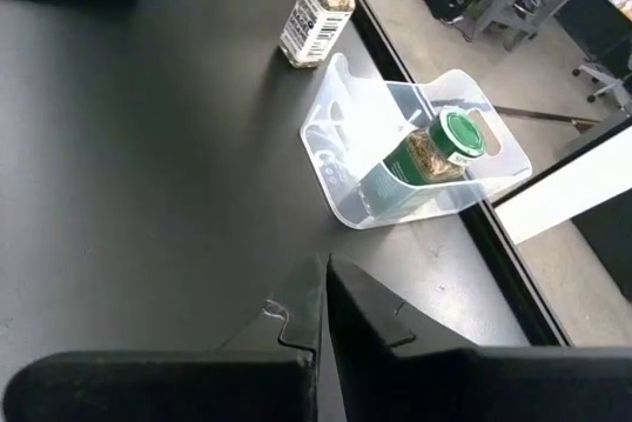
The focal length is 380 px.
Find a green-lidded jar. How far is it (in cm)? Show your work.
Position in the image: (441, 147)
Opposite edges: (367, 205), (476, 125)
Size in pixels = sqrt((476 - 367)^2 + (205 - 125)^2) = 135 px
Physical size: about 10.3 cm
Distance from the camera = focal length * physical size / size in pixels = 380 * 10.3 / 135 = 29.0 cm
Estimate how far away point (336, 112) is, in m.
0.317
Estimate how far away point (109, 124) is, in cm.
29.2
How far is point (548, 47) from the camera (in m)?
3.893
